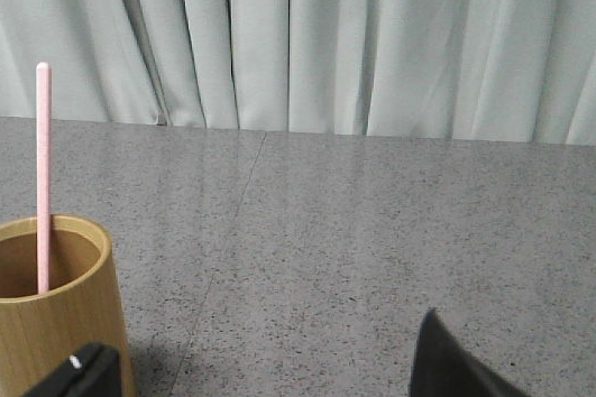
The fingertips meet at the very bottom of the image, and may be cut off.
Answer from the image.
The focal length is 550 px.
How far is the pale pink chopstick at x=45, y=121 in front of your fingers, counting only the direction they point? Write numbers in words.
twenty-one centimetres
Which way should I jog the tool to line it up with the pale pink chopstick at x=45, y=121, left or right?
left
